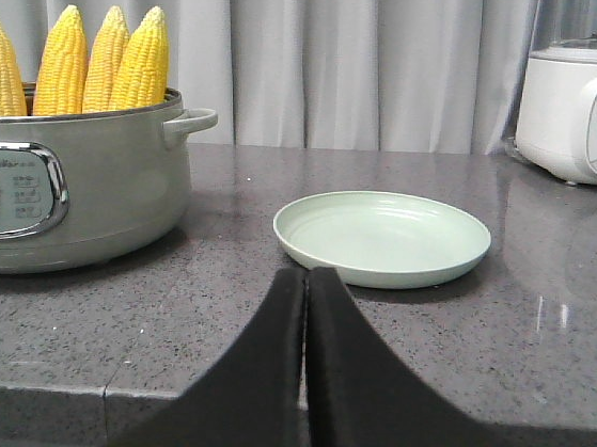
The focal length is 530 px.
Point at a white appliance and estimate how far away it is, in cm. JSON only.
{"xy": [591, 96], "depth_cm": 66.4}
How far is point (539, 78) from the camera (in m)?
0.748
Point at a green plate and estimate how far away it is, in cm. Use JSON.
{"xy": [381, 236], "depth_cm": 52.0}
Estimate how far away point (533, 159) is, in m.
0.779
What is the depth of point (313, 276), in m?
0.110
